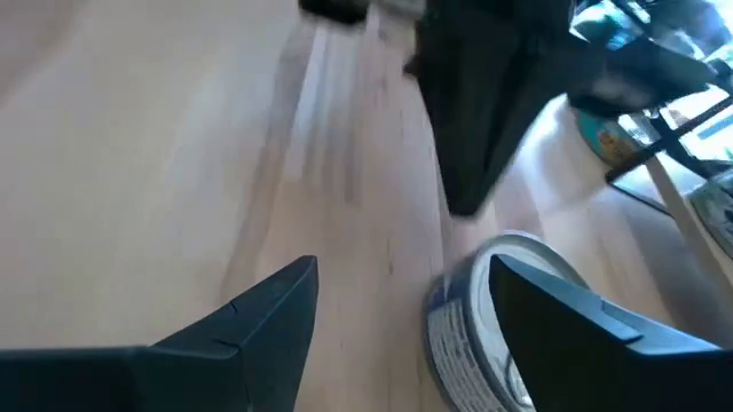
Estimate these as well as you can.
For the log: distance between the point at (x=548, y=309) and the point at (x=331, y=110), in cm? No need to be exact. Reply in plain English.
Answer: A straight line from the point at (x=548, y=309) to the point at (x=331, y=110) would be 16 cm long.
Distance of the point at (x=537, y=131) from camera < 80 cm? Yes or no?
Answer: yes
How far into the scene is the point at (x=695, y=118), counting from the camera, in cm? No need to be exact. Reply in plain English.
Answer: In this image, the depth of the point at (x=695, y=118) is roughly 30 cm.
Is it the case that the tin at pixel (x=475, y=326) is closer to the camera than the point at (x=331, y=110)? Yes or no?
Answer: yes
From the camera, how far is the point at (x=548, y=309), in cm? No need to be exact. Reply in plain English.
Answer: The z-distance from the camera to the point at (x=548, y=309) is 8 cm.
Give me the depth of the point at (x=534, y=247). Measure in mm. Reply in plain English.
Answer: The depth of the point at (x=534, y=247) is 168 mm.
